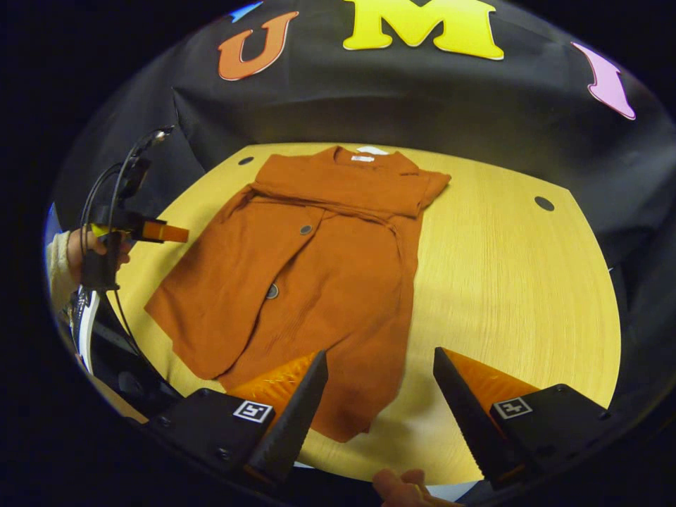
pale wooden tabletop pixel: (512, 282)
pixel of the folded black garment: Not in this picture.
